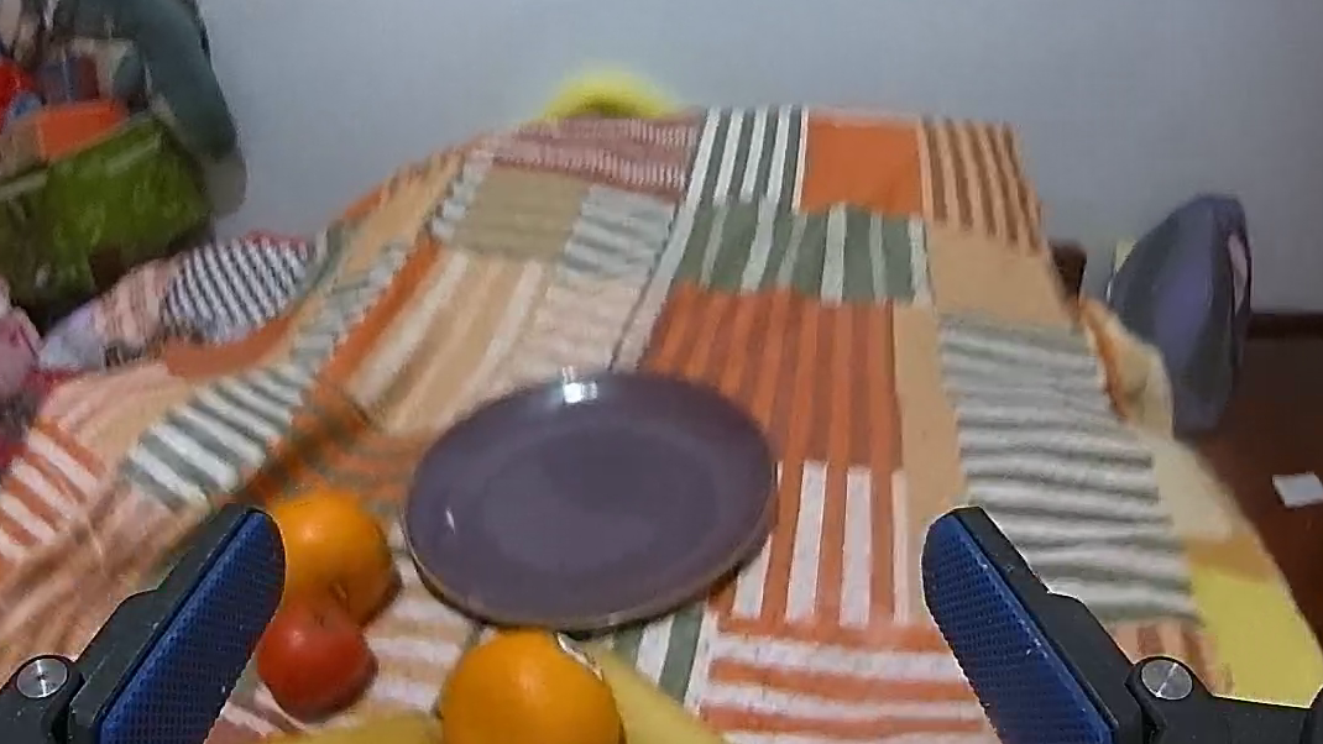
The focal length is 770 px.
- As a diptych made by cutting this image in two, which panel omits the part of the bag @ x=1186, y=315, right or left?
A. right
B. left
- B. left
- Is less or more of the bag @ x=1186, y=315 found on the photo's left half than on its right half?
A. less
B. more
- A. less
